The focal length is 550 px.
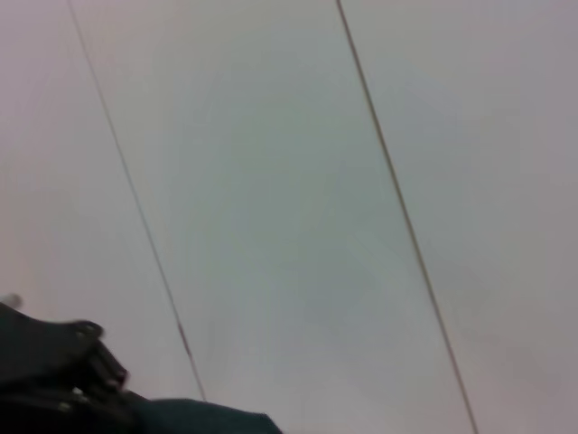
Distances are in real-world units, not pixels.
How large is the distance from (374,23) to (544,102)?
0.135 m

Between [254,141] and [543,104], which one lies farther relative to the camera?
[254,141]

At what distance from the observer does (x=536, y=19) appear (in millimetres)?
339

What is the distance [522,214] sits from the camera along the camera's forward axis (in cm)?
37.5

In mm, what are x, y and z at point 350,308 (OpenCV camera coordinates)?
(51, 82, 498)

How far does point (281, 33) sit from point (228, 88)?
3.36 inches

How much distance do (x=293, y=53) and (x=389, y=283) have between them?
20.9 centimetres

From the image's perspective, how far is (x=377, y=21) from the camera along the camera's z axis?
1.328ft

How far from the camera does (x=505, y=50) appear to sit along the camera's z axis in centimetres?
35.5

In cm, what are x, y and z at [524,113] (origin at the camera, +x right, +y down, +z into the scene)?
(14.9, -6.8, 35.8)

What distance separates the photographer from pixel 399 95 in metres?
0.411

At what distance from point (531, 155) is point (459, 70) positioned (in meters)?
0.076

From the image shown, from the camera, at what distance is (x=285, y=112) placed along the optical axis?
48.5 cm

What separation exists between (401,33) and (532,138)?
119 mm

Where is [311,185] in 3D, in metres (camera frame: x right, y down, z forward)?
(0.014, -0.029, 0.489)

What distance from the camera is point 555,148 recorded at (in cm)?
35.1

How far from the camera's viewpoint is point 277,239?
1.753 feet

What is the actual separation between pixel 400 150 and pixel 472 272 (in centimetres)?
10.7

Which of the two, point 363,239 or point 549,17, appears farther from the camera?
point 363,239

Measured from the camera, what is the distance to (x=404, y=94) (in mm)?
408

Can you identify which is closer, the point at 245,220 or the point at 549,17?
the point at 549,17
